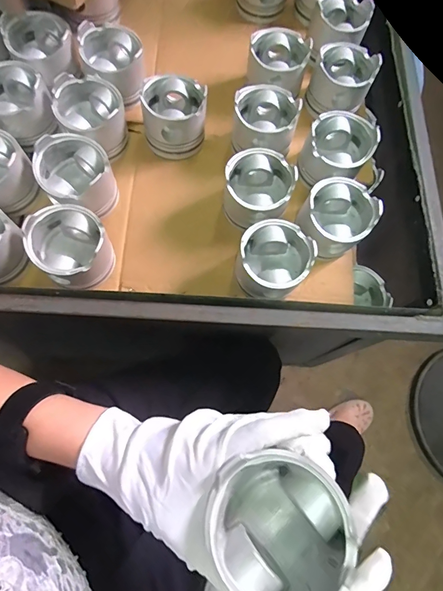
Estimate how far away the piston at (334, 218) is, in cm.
51.0
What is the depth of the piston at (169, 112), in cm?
55.8
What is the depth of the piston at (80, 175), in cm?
51.1
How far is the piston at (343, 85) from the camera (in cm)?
58.5
